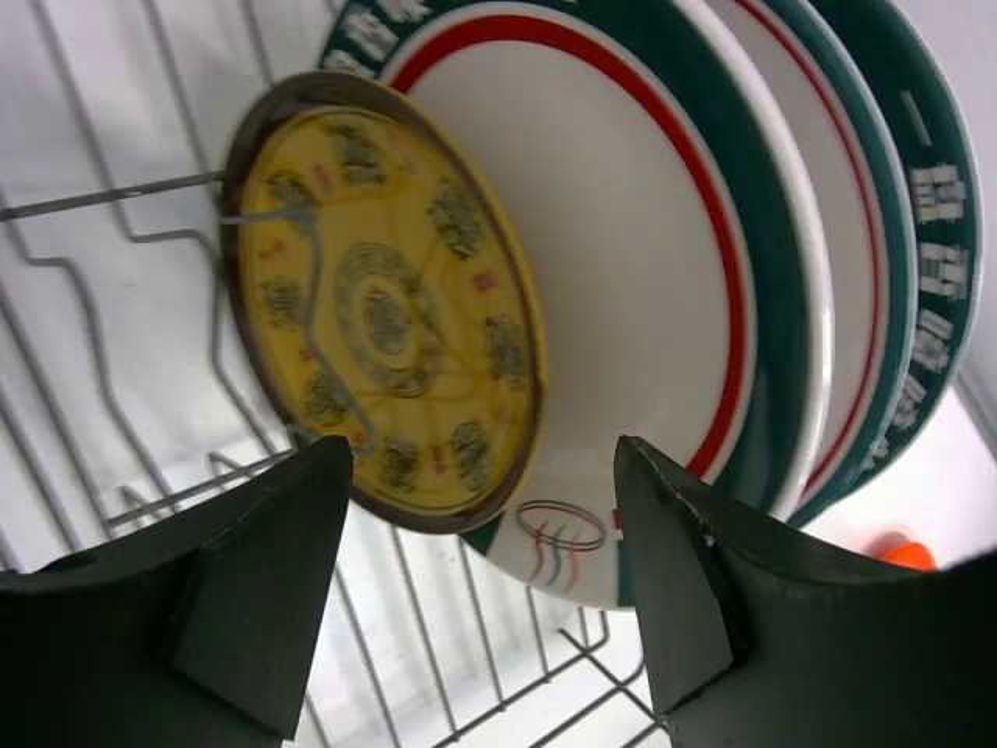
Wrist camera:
Determine whether the rack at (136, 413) is within 0.07 m of the end-effector fingertips.
1: Yes 2: No
2
The small yellow patterned plate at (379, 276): still ahead of the fingertips after they advance 0.04 m in the direction they face?
1: No 2: Yes
2
State whether the small yellow patterned plate appears left or right of the gripper.
1: left 2: right
1
